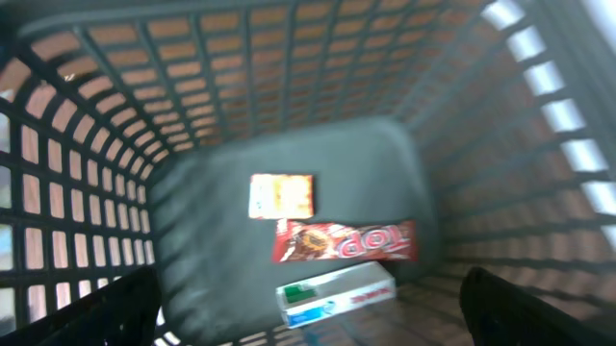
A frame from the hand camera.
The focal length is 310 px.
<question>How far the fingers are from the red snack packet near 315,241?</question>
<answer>290 mm</answer>
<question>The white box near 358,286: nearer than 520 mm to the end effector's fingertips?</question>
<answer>yes</answer>
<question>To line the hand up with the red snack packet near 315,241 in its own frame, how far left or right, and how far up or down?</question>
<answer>right by 6 mm, down by 170 mm</answer>
